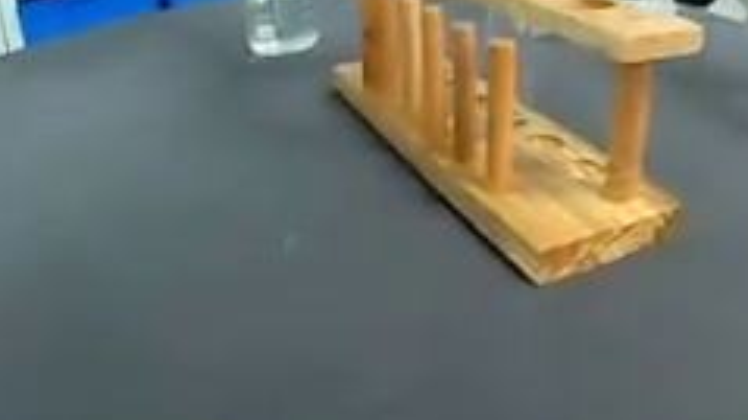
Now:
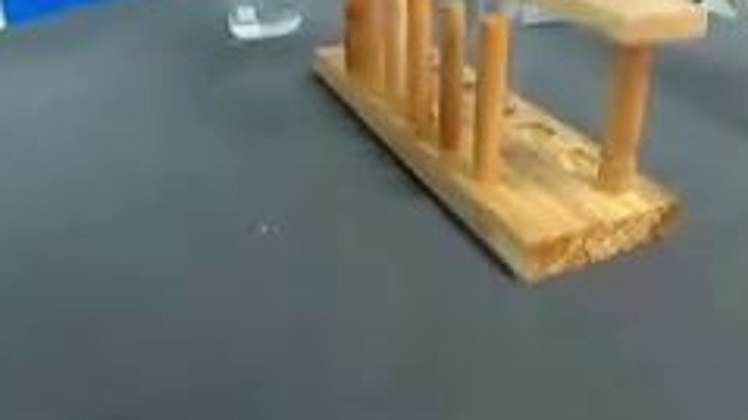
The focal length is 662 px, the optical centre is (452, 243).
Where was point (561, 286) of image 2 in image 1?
[571, 289]
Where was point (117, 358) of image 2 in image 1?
[152, 366]
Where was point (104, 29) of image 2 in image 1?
[124, 47]
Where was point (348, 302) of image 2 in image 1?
[370, 309]
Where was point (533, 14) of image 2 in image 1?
[540, 31]
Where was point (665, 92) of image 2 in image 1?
[670, 100]
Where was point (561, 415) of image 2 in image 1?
[570, 411]
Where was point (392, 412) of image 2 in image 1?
[412, 410]
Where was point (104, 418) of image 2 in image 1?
out of view
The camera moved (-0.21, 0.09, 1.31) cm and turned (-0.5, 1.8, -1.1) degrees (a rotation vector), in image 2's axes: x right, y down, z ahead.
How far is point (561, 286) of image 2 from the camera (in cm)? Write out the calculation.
In image 1: (571, 289)
Lens distortion: small
With the camera's turn undone = (571, 289) rotated by (0.5, -1.8, 1.1) degrees = (549, 285)
Shift in x = 549 - 561 = -12 px
Pixels from centre = 549 - 452 = 97 px
Depth = (focal length * move right - pixels from centre * move ahead) / shift = (662 * (-0.21) - 97 * 1.31) / (-12) = (-139.02 - 127.07) / (-12) = -266.09 / (-12) = 22.2 cm
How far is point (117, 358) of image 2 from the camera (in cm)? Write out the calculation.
In image 1: (152, 366)
Lens distortion: too large to triangulate
Depth ≈ 18.2 cm
